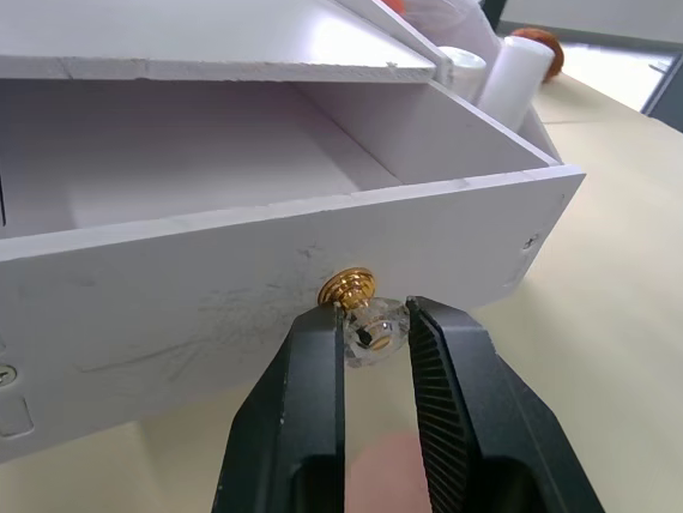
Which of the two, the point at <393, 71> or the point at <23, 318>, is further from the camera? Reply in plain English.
It's the point at <393, 71>.

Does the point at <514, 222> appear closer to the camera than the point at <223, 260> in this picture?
No

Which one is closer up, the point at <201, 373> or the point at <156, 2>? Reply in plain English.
The point at <201, 373> is closest.

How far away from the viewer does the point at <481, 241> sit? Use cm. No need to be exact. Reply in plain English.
12 cm from the camera.

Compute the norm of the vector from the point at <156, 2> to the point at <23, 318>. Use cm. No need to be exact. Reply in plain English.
Close to 12 cm.

